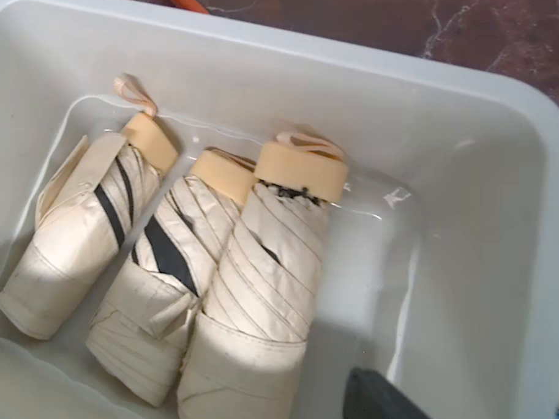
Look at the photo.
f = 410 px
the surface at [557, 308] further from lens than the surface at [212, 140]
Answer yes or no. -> no
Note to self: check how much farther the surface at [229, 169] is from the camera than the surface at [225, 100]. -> By about 4.8 cm.
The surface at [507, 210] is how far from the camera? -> Close to 19.8 cm.
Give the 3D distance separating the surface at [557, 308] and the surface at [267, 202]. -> approx 13.2 cm
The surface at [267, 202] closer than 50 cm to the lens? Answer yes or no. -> yes
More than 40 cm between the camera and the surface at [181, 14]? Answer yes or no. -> no
